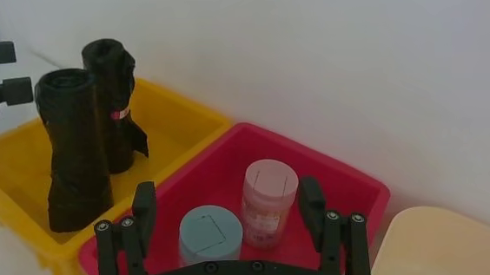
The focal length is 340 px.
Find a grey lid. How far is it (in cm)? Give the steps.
Location: (210, 231)
Endpoints: (180, 235), (241, 235)
Span in pixels = 241 - 180 = 61 px
Real span ≈ 4.7 cm
Distance = focal length · real span / span in pixels = 340 · 4.7 / 61 = 26.2 cm
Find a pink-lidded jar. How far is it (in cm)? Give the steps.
Location: (270, 180)
Endpoints: (263, 247), (274, 159)
Span in pixels = √((274 - 263)² + (247 - 159)²) = 89 px
Real span ≈ 8.9 cm
Distance = focal length · real span / span in pixels = 340 · 8.9 / 89 = 34.0 cm
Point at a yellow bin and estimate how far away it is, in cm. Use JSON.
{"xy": [6, 168], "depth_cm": 37.5}
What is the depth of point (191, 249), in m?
0.249
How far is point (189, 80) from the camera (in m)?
0.461
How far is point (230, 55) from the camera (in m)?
0.407
